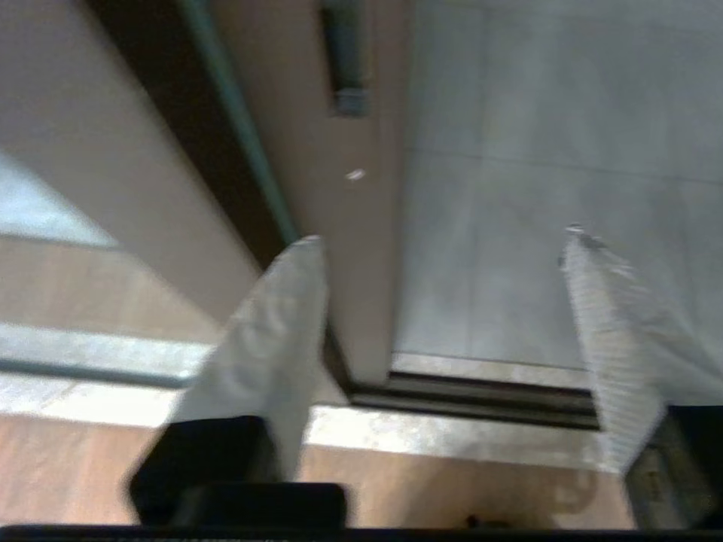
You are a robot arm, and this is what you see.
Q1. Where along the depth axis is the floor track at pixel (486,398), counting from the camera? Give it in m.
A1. 1.155 m.

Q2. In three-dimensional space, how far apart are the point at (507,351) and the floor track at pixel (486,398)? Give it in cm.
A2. 13.9 cm.

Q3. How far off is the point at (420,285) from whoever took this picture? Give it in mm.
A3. 1285 mm.

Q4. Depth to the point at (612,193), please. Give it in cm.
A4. 133.7 cm.

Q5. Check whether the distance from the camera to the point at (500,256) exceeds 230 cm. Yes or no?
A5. No.

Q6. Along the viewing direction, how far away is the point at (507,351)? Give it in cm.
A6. 121.5 cm.

